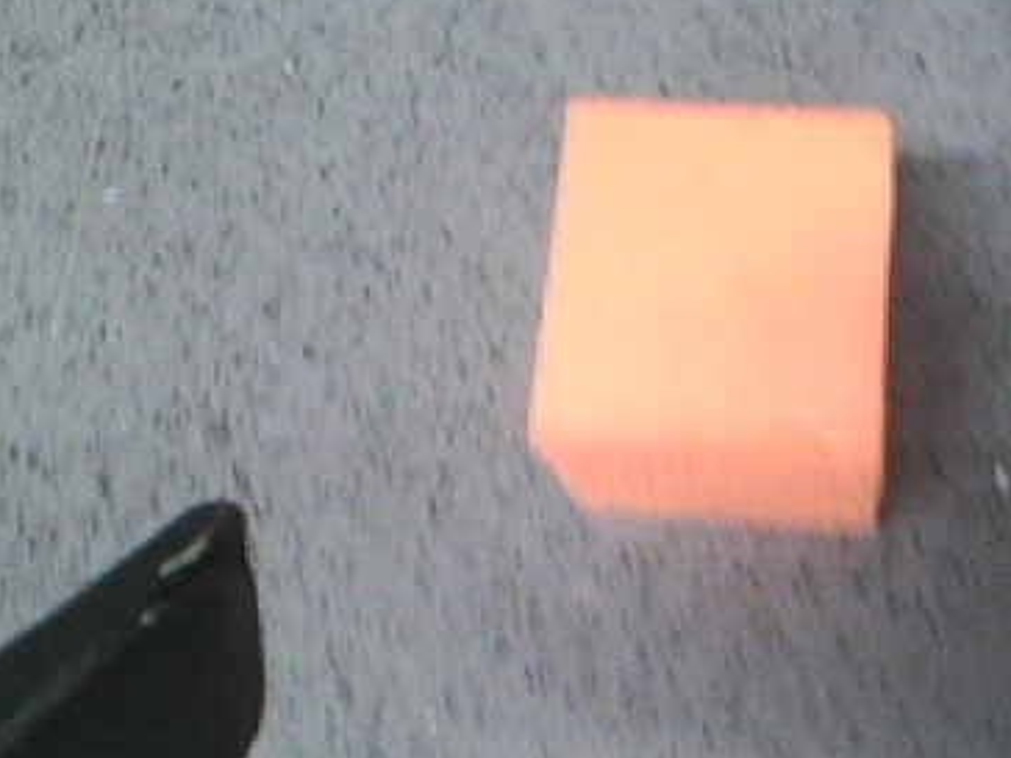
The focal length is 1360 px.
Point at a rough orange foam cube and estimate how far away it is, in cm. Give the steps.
Pixel: (712, 351)
Edge pixels: (544, 306), (888, 321)
Span in pixels = √((888 - 544)² + (321 - 306)²) = 344 px
True span ≈ 5.9 cm
Distance from the camera = focal length · true span / span in pixels = 1360 · 5.9 / 344 = 23.3 cm
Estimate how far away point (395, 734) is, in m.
0.270
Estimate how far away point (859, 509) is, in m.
0.263
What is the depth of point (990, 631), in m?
0.269
